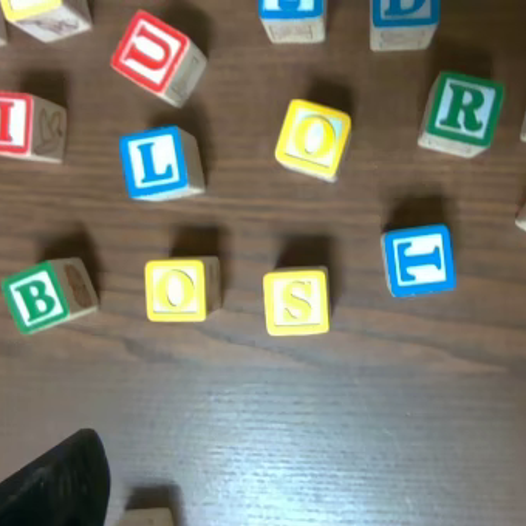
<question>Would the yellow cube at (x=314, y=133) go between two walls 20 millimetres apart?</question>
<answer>No</answer>
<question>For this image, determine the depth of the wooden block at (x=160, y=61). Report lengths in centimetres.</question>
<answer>About 23.7 centimetres</answer>
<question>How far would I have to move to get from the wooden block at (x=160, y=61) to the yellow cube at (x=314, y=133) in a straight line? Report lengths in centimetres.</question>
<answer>About 8.1 centimetres</answer>
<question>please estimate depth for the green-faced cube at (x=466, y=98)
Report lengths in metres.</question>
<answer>About 0.227 metres</answer>
